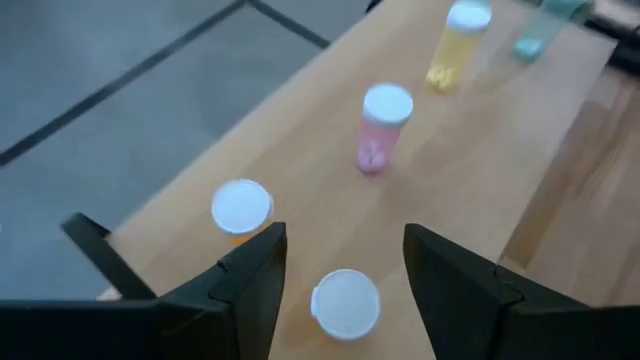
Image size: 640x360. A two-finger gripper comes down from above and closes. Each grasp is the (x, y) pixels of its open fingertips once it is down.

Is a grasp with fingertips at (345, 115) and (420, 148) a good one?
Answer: Yes

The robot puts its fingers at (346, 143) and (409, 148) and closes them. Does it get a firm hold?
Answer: Yes

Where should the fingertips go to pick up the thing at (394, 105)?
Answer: [[341, 125], [417, 145]]

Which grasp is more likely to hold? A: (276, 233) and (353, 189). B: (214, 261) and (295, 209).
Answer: B

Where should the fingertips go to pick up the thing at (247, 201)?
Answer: [[209, 250], [292, 207]]

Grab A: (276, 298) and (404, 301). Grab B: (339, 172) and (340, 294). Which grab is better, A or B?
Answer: A

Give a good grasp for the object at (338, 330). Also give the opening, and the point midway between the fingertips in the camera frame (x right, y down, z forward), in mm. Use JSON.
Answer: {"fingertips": [[299, 279], [385, 343]], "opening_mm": 49, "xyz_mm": [9, 61, 154]}

